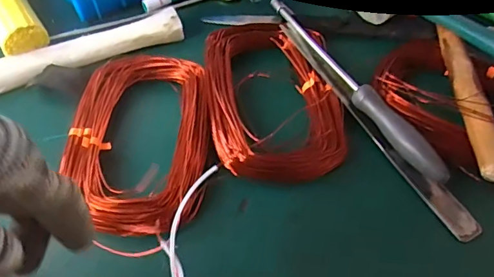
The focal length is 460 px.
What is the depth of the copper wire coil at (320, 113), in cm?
42.2
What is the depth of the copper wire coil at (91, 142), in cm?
39.6
